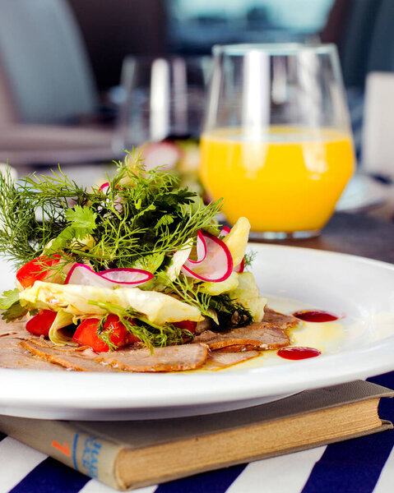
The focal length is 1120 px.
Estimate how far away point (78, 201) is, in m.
0.465
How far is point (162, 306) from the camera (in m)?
0.427
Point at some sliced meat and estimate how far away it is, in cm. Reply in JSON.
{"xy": [158, 358], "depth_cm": 41.2}
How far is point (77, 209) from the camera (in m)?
0.451
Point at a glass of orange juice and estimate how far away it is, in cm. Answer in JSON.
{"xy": [277, 137], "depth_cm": 65.8}
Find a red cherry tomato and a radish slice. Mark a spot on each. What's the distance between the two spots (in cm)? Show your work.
Red cherry tomato: at (94, 338), depth: about 43.2 cm
Radish slice: at (106, 277), depth: about 43.8 cm
Difference in the image plane: about 2.4 cm
Depth difference = 43.8 - 43.2 = 0.6 cm
Total distance = sqrt(difference in the image plane^2 + depth difference^2) = sqrt(2.4^2 + 0.6^2) = 2.5 cm
